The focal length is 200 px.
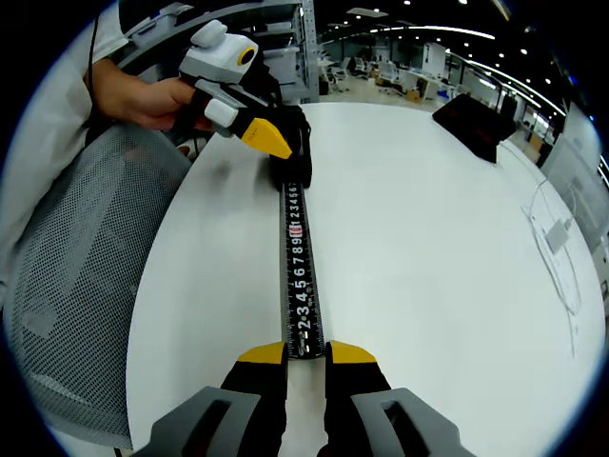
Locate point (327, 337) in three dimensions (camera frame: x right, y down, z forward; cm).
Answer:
(1.4, 6.7, 13.1)

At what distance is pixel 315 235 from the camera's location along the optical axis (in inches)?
7.23

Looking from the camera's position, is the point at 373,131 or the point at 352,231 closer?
the point at 352,231

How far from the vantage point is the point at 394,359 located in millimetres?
117

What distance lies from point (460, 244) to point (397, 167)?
13.6 cm

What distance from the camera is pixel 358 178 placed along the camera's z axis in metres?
0.231

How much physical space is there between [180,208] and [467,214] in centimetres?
36.9

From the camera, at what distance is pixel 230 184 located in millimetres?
242

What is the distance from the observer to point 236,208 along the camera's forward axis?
0.699ft

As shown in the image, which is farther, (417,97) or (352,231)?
(417,97)

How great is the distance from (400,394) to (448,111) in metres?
0.618

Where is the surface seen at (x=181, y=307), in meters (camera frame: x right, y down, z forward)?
(-0.112, 0.057, 0.146)

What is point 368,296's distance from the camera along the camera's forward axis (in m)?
0.147

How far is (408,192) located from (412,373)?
193 mm

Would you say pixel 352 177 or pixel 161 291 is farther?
pixel 352 177

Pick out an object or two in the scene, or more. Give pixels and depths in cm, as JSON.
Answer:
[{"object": "blade", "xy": [297, 267], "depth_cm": 14.8}]

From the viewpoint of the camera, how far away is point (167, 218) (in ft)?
0.704

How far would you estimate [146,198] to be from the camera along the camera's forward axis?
0.218 m
